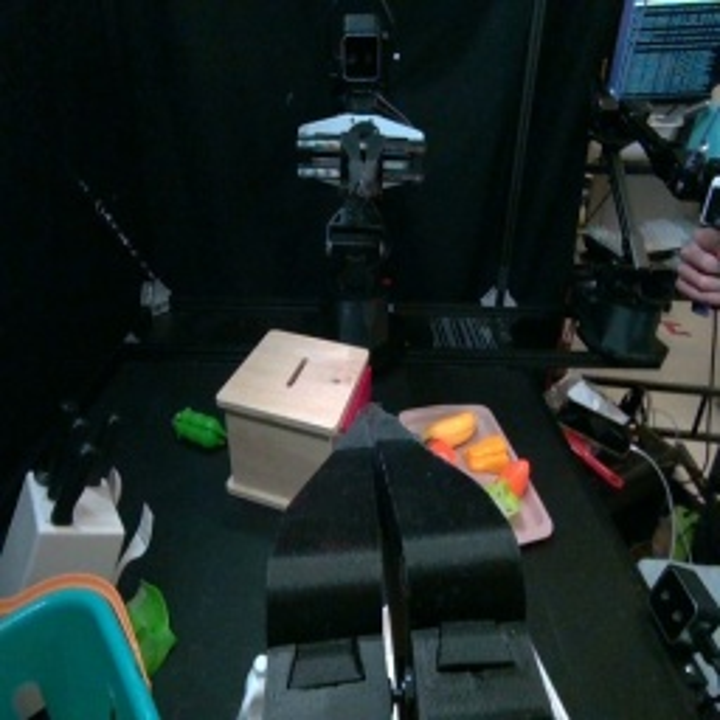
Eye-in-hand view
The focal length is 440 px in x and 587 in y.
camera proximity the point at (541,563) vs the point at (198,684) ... The point at (541,563).
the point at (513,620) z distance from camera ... 7 cm.
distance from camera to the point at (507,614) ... 7 cm.
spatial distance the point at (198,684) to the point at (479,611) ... 38 cm.
